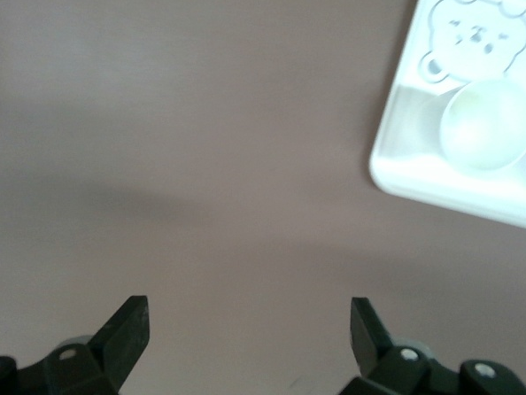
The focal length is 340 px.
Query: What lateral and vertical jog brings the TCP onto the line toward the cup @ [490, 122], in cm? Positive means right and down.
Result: +23, -11
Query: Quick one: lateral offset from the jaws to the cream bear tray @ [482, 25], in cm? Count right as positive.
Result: +22
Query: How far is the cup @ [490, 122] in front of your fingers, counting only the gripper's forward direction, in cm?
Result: 19
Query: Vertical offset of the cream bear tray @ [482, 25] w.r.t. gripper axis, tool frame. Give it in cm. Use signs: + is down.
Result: -20
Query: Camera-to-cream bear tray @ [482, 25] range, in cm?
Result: 33
